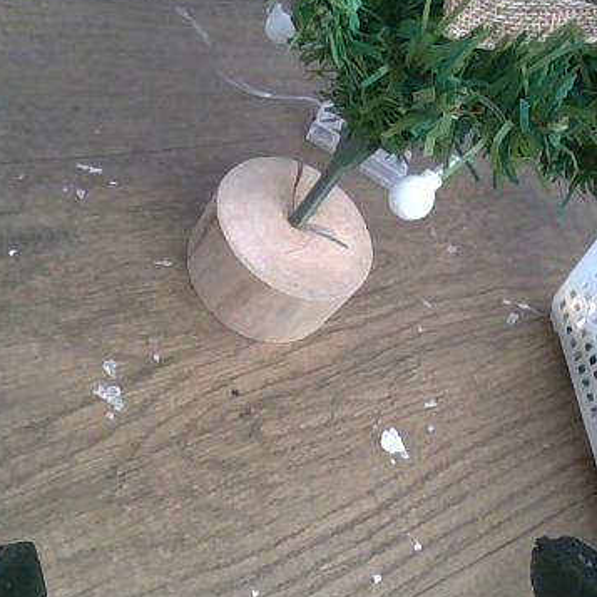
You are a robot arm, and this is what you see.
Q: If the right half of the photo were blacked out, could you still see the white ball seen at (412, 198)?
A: no
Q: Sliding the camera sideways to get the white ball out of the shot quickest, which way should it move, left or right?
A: left
